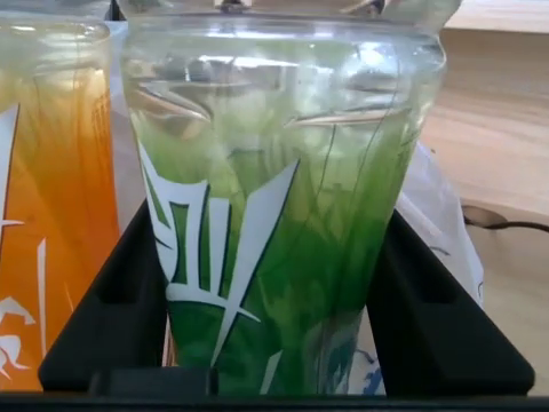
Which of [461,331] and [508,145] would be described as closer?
[461,331]

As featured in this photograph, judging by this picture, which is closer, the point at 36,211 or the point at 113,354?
the point at 113,354

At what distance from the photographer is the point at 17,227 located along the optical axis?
0.346 ft

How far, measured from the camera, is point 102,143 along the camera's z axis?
0.121 meters

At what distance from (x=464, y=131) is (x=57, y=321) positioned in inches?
14.85

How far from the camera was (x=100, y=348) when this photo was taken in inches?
2.68

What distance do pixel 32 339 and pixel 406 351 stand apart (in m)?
0.121

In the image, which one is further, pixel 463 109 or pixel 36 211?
pixel 463 109

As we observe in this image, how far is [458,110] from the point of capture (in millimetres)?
372

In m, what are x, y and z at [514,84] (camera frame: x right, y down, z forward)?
(0.207, -0.106, 0.348)

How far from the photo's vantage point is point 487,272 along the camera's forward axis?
0.933 feet

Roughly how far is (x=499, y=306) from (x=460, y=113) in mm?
195

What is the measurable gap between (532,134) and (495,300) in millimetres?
184

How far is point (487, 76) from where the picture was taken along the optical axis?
0.352 metres

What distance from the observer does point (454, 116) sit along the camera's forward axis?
37.5 centimetres

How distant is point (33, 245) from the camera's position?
0.110 meters

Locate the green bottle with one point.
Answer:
(271, 263)

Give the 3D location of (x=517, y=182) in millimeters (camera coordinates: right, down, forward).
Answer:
(229, -22, 381)
